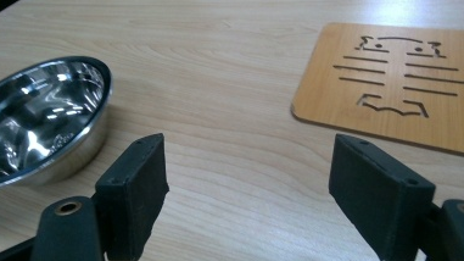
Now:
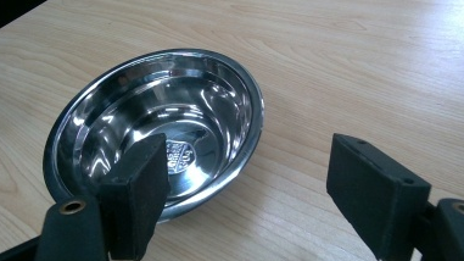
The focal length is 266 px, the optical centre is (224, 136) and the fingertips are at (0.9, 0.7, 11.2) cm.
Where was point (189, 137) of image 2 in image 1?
[73, 130]
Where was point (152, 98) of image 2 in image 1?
[41, 102]
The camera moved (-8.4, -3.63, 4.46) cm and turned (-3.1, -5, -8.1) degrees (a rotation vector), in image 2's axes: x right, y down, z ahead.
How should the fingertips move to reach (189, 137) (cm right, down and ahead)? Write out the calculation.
In image 1: (73, 130)
Lens distortion: small
Corrected for the turn = (73, 130) rotated by (3.1, 5, 8.1) degrees = (105, 97)
Parallax in x = 105 - 189 = -84 px
Pixels from centre = 105 - 224 = -119 px
Depth = (focal length * move right - pixels from centre * move ahead) / parallax = (266 * (-8.4) - (-119) * 4.46) / (-84) = (-2234.4 - (-530.74)) / (-84) = -1703.66 / (-84) = 20.3 cm
Right of the camera = (x - centre x) * depth / focal length = (189 - 224) * 20.3 / 266 = -2.7 cm
Down from the camera = (y - centre y) * depth / focal length = (137 - 136) * 20.3 / 266 = 0.1 cm
Offset = (right, down, depth) - fingertips = (-2.7, 0.1, 20.3) - (0.9, 0.7, 11.2) = (-3.6, -0.6, 9.1) cm
If I closed now, would that point be between the fingertips? no
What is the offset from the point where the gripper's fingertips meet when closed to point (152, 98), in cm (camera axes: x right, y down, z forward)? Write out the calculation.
In image 1: (41, 102)
Lens distortion: small
Corrected for the turn = (41, 102) rotated by (3.1, 5, 8.1) degrees = (79, 67)
Parallax in x = 79 - 152 = -73 px
Pixels from centre = 79 - 224 = -145 px
Depth = (focal length * move right - pixels from centre * move ahead) / parallax = (266 * (-8.4) - (-145) * 4.46) / (-73) = (-2234.4 - (-646.7)) / (-73) = -1587.7 / (-73) = 21.7 cm
Right of the camera = (x - centre x) * depth / focal length = (152 - 224) * 21.7 / 266 = -5.9 cm
Down from the camera = (y - centre y) * depth / focal length = (98 - 136) * 21.7 / 266 = -3.1 cm
Offset = (right, down, depth) - fingertips = (-5.9, -3.1, 21.7) - (0.9, 0.7, 11.2) = (-6.8, -3.8, 10.5) cm
If I closed now, would that point be between the fingertips? no
